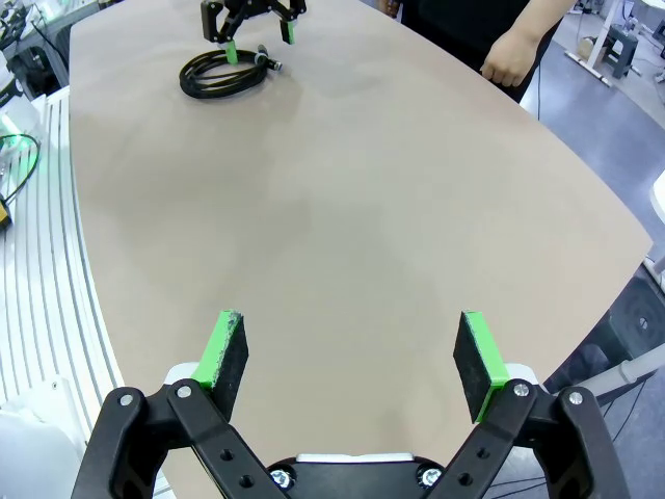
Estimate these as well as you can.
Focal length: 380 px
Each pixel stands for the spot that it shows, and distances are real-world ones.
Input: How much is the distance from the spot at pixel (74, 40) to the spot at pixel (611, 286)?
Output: Approximately 1135 mm.
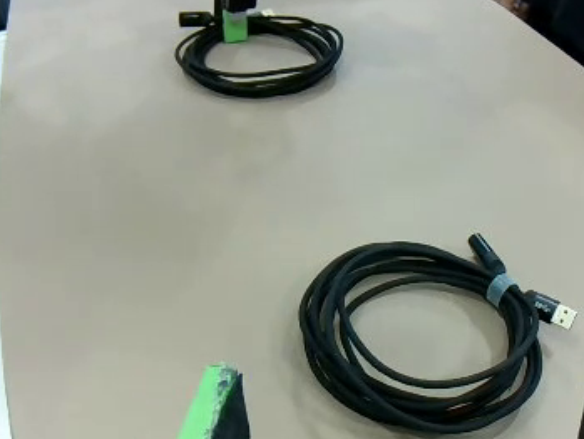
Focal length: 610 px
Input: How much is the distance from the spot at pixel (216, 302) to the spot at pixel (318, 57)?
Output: Approximately 311 mm.
